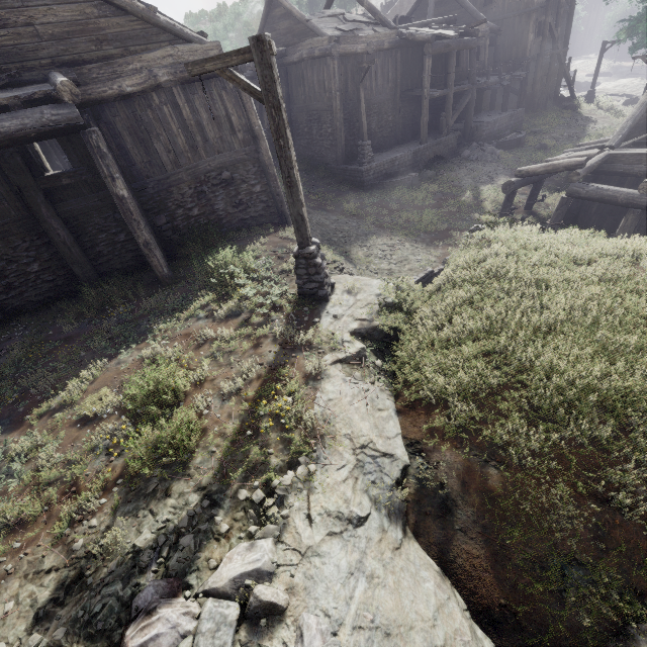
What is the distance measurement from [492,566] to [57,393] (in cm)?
781

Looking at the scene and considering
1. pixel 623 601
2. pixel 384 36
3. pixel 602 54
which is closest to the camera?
pixel 623 601

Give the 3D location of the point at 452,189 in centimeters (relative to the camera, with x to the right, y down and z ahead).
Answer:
(730, -759, 1833)

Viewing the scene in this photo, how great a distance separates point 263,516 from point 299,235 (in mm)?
5221

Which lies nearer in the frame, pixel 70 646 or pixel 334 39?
pixel 70 646

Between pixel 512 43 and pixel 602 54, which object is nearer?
pixel 512 43

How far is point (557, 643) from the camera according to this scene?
321cm

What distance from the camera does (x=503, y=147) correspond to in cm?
2280

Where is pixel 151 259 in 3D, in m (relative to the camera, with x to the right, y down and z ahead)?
(-4.84, -1.80, 9.09)

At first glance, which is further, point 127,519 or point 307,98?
point 307,98

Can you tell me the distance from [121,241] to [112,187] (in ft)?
9.26

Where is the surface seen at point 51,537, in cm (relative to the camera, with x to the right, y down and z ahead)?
(-349, 274, 415)

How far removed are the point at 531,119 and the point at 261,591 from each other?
36283 millimetres

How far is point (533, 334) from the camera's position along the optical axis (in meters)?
5.02

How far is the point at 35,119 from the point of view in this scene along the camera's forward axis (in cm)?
687

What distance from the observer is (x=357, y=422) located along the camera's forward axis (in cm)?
489

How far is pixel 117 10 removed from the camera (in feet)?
27.4

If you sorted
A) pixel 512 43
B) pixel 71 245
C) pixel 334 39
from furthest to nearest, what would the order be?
pixel 512 43
pixel 334 39
pixel 71 245

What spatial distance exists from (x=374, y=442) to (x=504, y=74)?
2997 cm

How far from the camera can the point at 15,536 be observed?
4242 millimetres

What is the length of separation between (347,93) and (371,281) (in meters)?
15.7

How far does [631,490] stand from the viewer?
3.43 m

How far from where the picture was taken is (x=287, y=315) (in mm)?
7246
